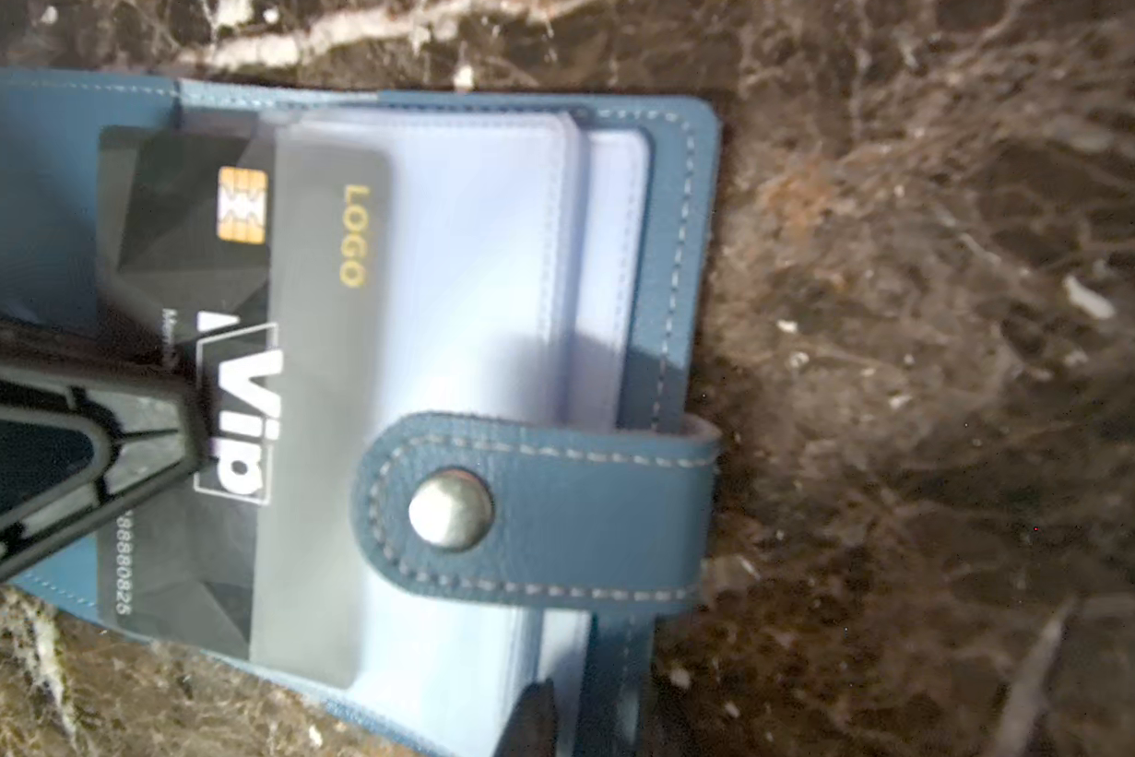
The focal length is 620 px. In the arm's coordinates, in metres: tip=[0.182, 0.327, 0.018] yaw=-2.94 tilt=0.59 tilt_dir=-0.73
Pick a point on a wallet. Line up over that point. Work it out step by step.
Wallet: pixel (526, 275)
Going straight down, the gripper lands at: (584, 714)
Gap right in the picture: about -0.004 m
Gap up in the picture: about 0.061 m
Picture right, in the arm's axes = (cos(yaw), sin(yaw)) = (cos(-2.94), sin(-2.94)) = (-0.980, -0.200)
Picture up, in the arm's axes = (-sin(yaw), cos(yaw)) = (0.200, -0.980)
Move = gap right * picture right + gap up * picture up = -0.004 * (-0.980, -0.200) + 0.061 * (0.200, -0.980) = (0.016, -0.059) m
Goal = tip + move = (0.182, 0.327) + (0.016, -0.059) = (0.198, 0.268) m
Length of the move = sqrt(0.016^2 + (-0.059)^2) = 0.061 m
Lined up before the move (within 0.02 m)? 0.061 >= 0.02, so no
